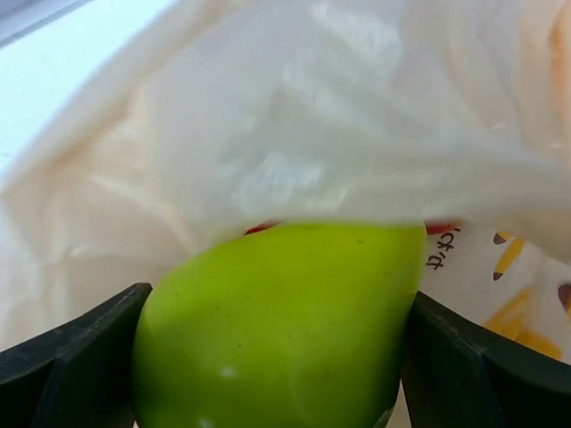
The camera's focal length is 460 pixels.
As for the spot at (57, 22) and the spot at (358, 317), the farther away is the spot at (57, 22).
Straight-line distance, the spot at (358, 317) to the smooth green fruit at (276, 360): 2.4cm.
The smooth green fruit at (276, 360) has a depth from the camera of 9.4cm.
In terms of distance to the camera, between the spot at (409, 292) and the spot at (330, 388) the larger belongs to the spot at (409, 292).
